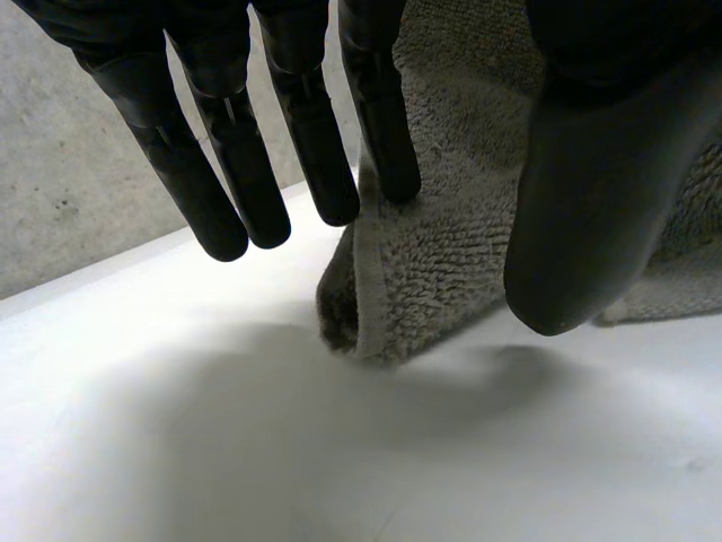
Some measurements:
Input: What is the depth value of the spot at [94, 233], in inches?
Output: 21.0
Input: So how far away from us is the spot at [76, 254] in this picture, in inches?
Output: 20.4
Input: Compute the depth of the spot at [82, 115] in camera coordinates. Measure in inches.
Output: 20.6
Input: Give me the depth of the spot at [44, 62]. Measure in inches.
Output: 19.5
Input: Using depth, how far is the spot at [350, 143] from the spot at [76, 254], in inches?
Output: 21.6
